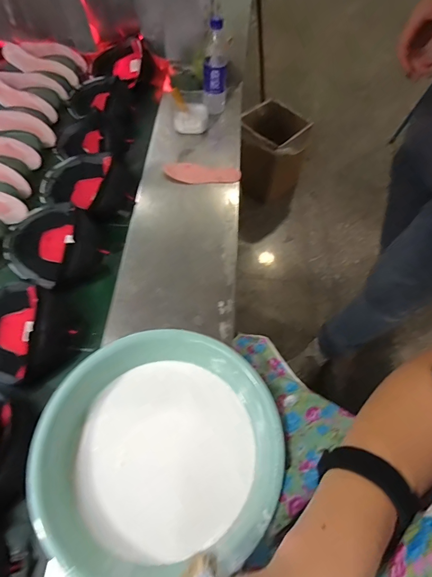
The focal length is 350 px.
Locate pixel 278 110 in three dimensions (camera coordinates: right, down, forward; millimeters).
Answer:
(283, -812, 1588)

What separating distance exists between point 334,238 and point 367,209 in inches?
9.16

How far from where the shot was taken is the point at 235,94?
1.06 metres

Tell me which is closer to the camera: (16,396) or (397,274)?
(16,396)

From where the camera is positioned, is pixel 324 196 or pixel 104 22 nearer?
pixel 104 22

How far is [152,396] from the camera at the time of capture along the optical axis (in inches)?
20.94

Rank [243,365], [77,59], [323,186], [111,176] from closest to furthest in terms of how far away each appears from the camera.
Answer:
[243,365], [111,176], [77,59], [323,186]

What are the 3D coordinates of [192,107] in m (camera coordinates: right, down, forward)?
(-0.063, -0.481, 0.928)

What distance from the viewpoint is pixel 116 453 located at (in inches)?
19.15

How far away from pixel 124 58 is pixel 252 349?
1007mm

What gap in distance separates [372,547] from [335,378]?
1.17 meters

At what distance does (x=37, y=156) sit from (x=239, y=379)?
2.523 feet

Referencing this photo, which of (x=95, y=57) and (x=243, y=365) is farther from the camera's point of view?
(x=95, y=57)

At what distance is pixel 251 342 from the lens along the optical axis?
617 millimetres

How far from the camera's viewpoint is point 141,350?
53.5 cm

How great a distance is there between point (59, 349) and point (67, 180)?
16.93 inches

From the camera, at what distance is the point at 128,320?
2.127ft

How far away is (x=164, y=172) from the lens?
85.7 centimetres

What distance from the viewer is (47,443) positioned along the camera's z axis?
17.14 inches

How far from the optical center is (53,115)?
38.24 inches

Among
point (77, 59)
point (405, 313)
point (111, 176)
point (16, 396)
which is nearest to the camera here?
point (16, 396)

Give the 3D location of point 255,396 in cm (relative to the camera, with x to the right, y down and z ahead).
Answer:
(5.5, 15.1, 48.8)

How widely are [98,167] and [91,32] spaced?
1.656ft
